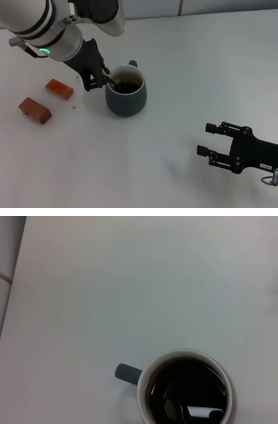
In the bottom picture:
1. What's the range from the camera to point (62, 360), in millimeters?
Approx. 362 millimeters
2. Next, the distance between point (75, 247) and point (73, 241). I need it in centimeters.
Approx. 1.4 centimeters
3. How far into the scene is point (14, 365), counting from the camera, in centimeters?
Approx. 38.0 centimeters
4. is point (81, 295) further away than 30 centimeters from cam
Yes
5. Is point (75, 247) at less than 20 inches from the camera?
Yes
